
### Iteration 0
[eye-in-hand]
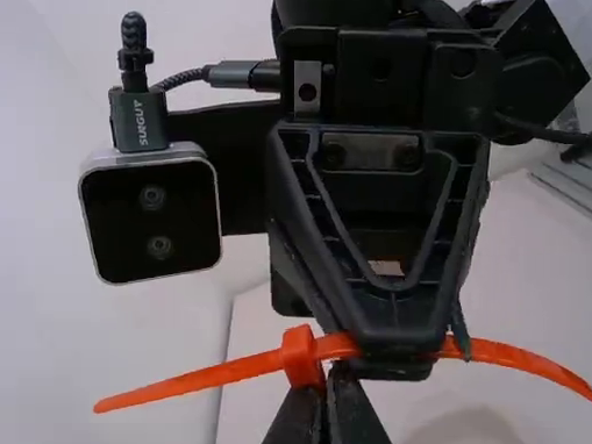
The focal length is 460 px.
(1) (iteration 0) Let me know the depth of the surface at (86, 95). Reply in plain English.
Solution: About 83.9 cm from the camera.

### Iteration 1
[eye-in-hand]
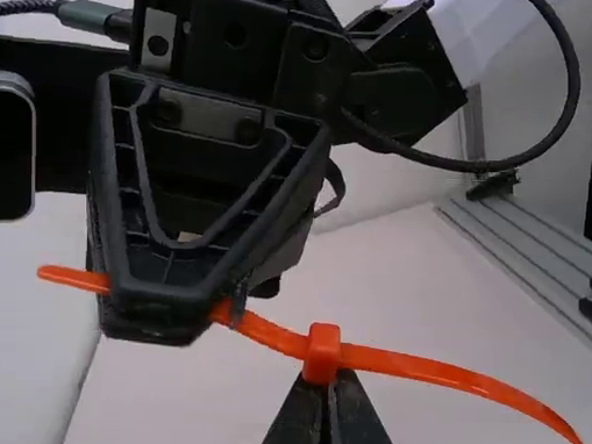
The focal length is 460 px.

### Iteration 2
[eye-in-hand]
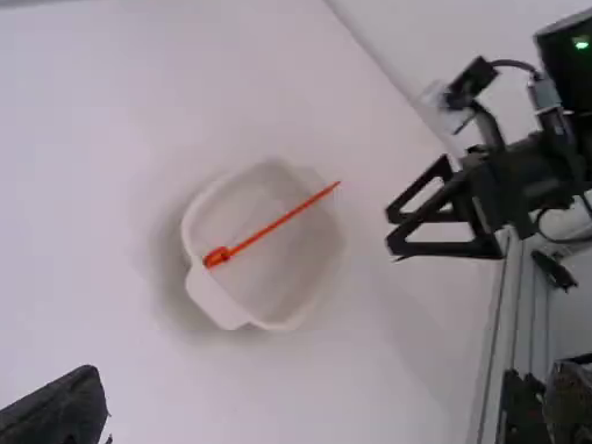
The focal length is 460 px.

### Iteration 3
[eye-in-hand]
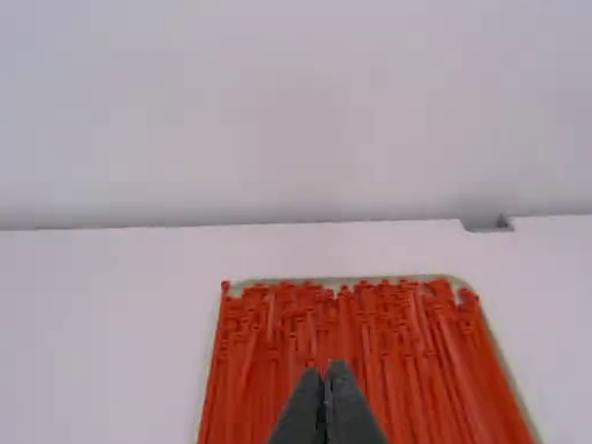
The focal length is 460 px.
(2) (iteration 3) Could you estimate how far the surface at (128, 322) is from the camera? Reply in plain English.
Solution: It's about 45.6 cm away.
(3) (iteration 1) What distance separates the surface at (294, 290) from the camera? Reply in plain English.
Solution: The camera is 79.2 cm from the surface at (294, 290).
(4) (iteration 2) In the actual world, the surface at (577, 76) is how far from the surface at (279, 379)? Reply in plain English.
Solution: Roughly 34.2 cm in a straight line.
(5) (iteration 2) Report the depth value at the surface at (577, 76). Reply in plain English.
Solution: It's roughly 30.3 cm from the lens.
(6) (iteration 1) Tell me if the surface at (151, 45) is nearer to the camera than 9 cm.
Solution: Nope.
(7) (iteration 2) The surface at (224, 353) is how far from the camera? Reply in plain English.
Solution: Looks like 39.4 cm.
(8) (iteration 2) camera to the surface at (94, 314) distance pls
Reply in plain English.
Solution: The surface at (94, 314) sits about 34.5 cm away.
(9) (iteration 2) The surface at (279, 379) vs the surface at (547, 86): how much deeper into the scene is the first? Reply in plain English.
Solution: by 9.5 cm
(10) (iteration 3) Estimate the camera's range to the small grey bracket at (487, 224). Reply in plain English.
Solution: 61.0 cm or so.
